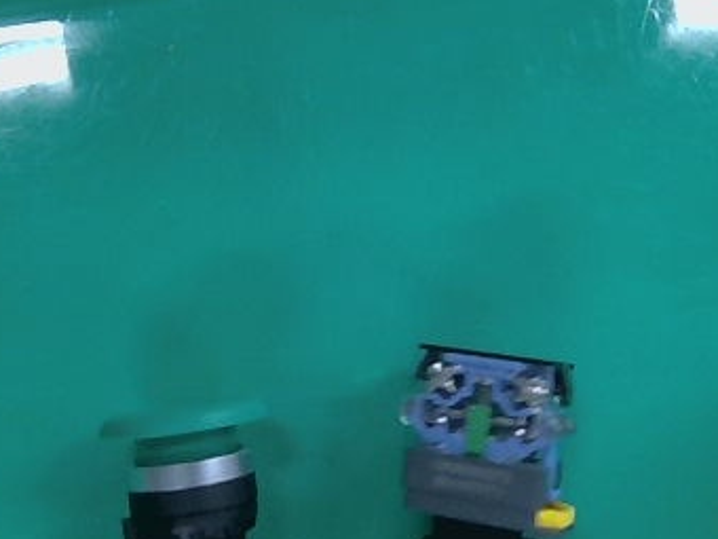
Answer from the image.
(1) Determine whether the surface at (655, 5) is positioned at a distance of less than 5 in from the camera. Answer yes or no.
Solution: No.
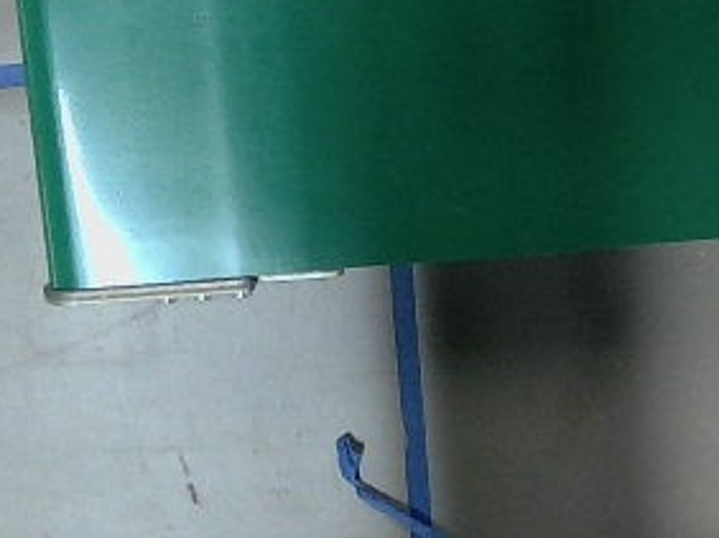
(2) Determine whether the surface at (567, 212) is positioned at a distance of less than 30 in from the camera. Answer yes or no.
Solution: Yes.
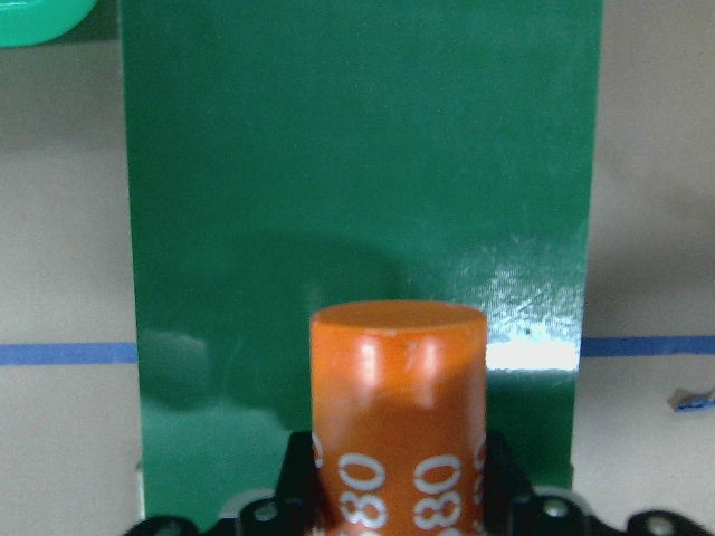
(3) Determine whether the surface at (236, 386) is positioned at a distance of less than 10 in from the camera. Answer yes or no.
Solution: Yes.
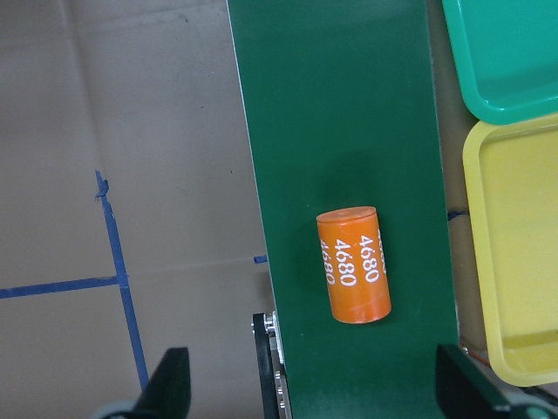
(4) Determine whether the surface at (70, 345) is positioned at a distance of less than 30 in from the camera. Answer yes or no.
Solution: Yes.
